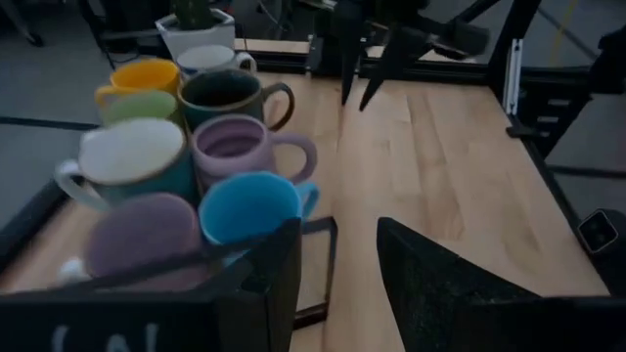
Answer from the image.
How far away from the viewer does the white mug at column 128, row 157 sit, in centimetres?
approximately 28.5 cm

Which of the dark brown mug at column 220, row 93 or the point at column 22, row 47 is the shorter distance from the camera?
the dark brown mug at column 220, row 93

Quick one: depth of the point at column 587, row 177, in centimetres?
approximately 171.9 cm

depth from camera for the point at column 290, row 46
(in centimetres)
approximately 84.6 cm

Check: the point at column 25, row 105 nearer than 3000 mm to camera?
yes

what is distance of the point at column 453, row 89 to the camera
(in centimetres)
approximately 71.1 cm

